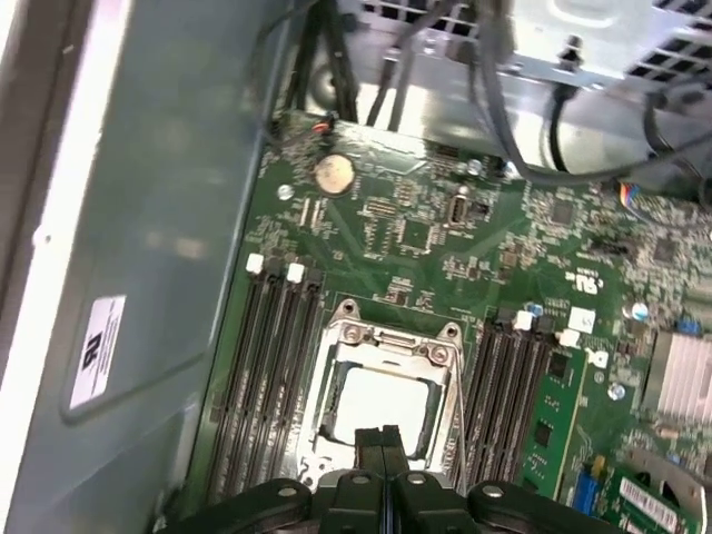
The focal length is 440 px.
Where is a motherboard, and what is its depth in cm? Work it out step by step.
Pixel: (436, 295)
Opposite edges: (225, 317), (704, 335)
Apparent size = sqrt((704 - 225)^2 + (335 - 317)^2) = 479 px
Physical size ≈ 25.1 cm
Distance = focal length * physical size / apparent size = 440 * 25.1 / 479 = 23.1 cm
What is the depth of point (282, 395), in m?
0.230
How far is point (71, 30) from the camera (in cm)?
8.4
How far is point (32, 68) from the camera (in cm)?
8.3
